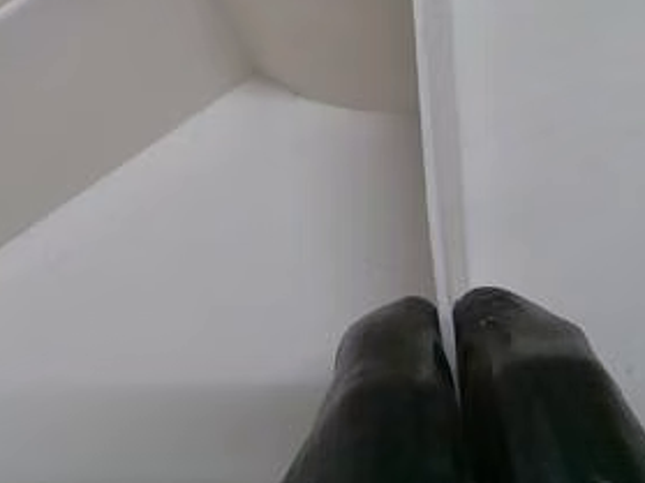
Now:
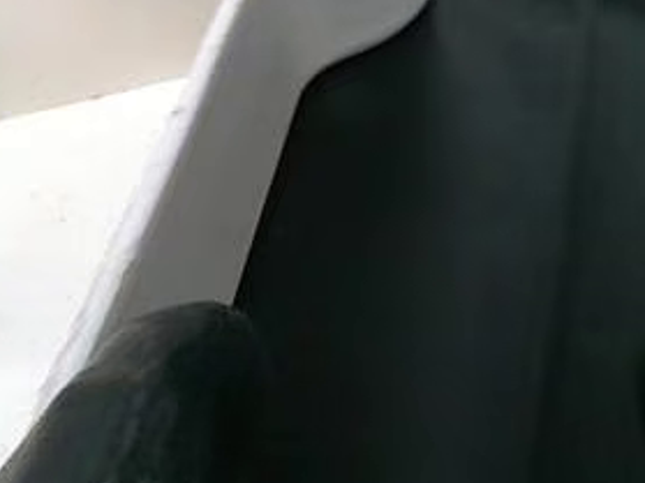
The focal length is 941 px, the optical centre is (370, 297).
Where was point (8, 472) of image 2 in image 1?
on the gripper
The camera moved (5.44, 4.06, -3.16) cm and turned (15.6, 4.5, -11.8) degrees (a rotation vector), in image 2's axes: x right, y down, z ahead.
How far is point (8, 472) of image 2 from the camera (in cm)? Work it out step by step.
In image 1: it moves with the camera, so can't triangulate
Depth ~ 6.9 cm
